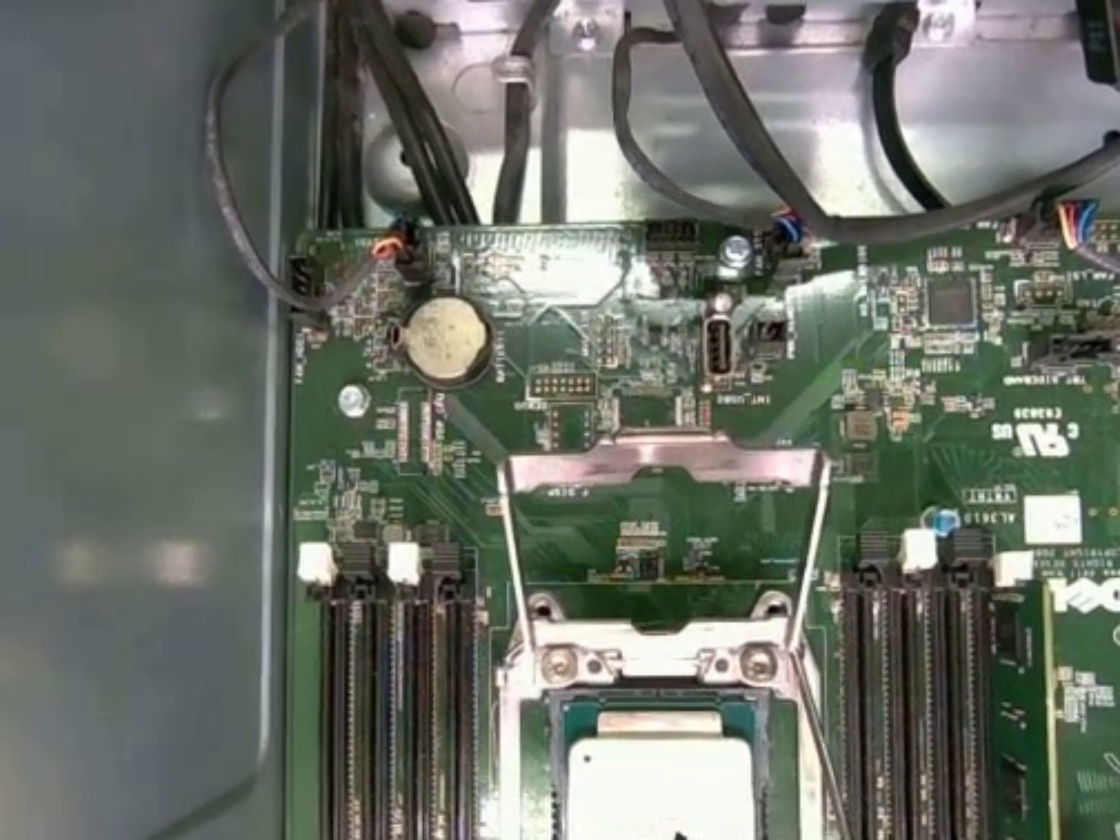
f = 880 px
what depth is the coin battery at 212 mm
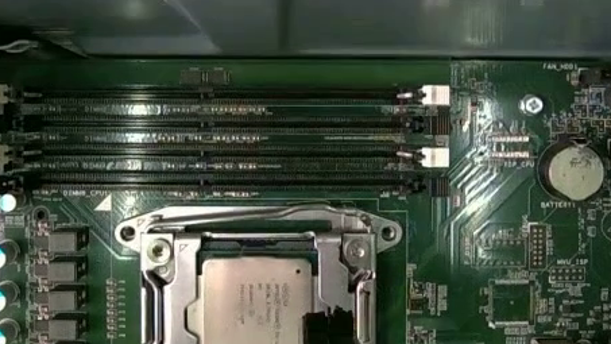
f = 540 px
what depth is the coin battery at 188 mm
